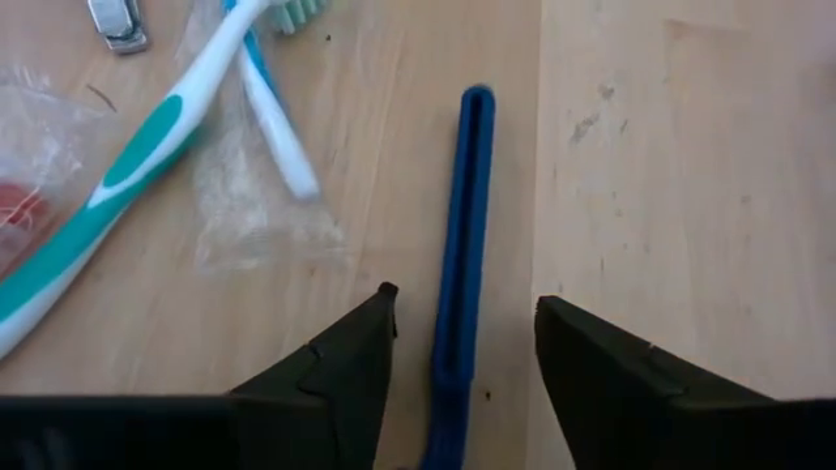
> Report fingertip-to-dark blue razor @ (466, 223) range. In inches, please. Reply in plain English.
Right now, the dark blue razor @ (466, 223) is 1.0 inches from the gripper tips.
